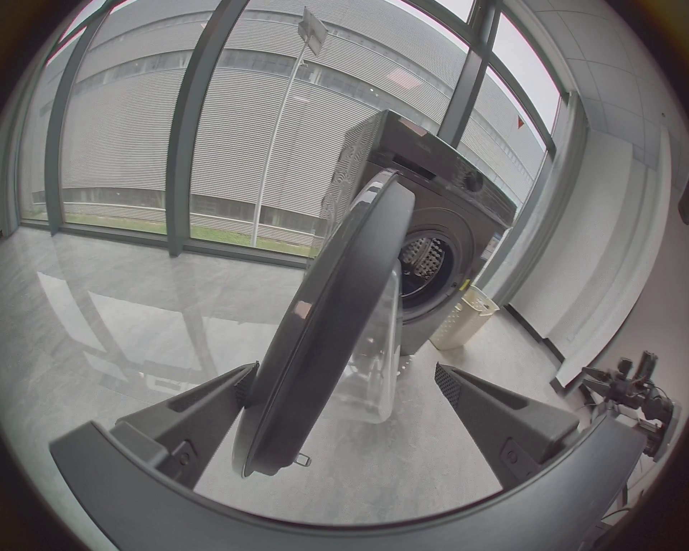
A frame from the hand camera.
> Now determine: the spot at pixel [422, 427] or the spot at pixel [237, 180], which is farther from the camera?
The spot at pixel [237, 180].
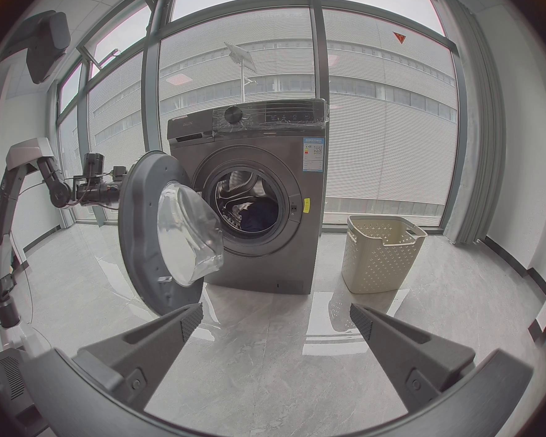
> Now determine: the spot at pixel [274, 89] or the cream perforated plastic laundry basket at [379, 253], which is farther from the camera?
The spot at pixel [274, 89].
